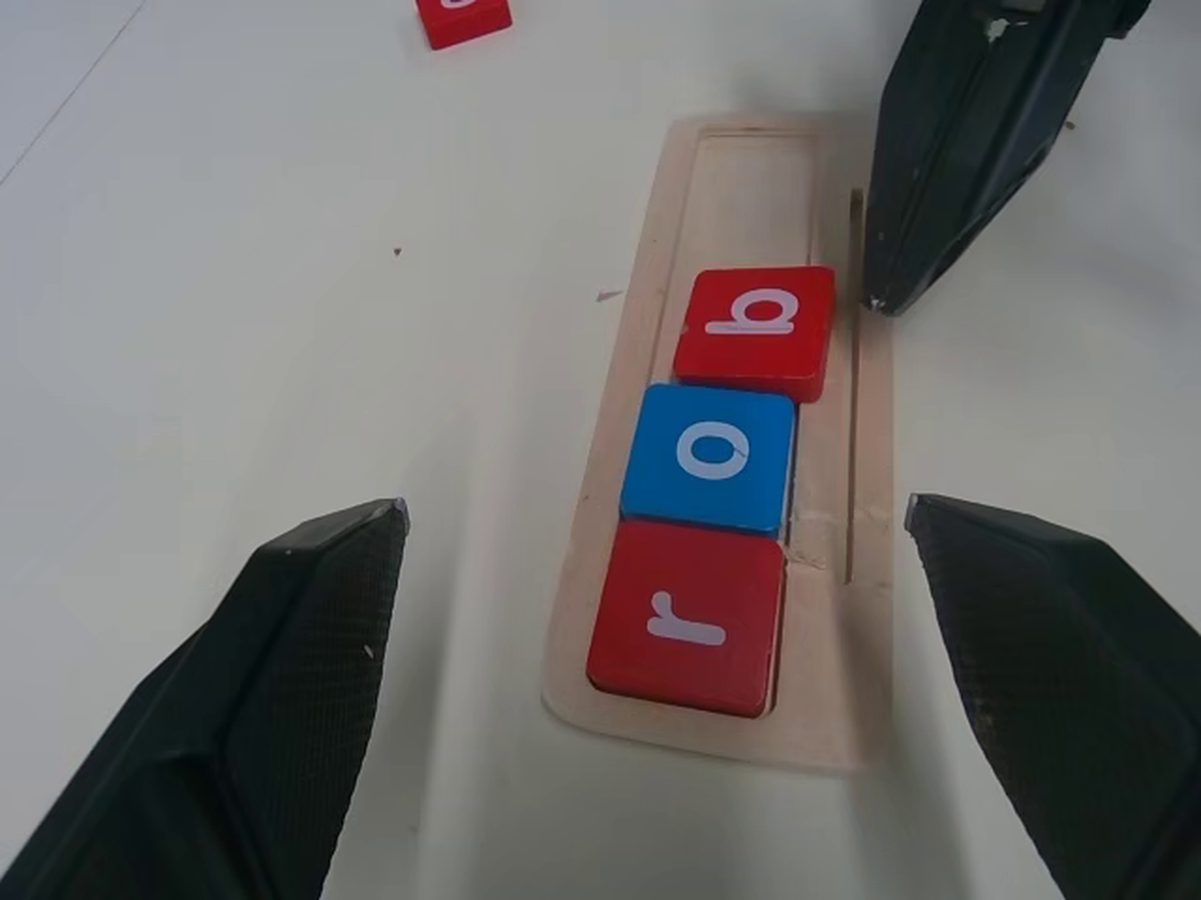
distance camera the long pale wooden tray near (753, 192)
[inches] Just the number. 7.3
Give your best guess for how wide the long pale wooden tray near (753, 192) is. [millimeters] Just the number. 57
